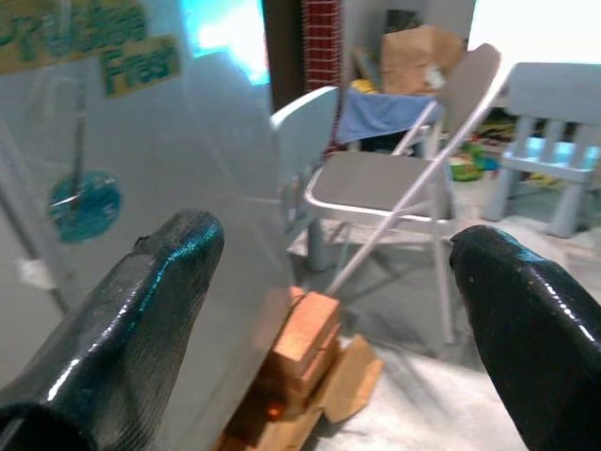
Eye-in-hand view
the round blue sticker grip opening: 7.0 cm
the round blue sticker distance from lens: 35.5 cm
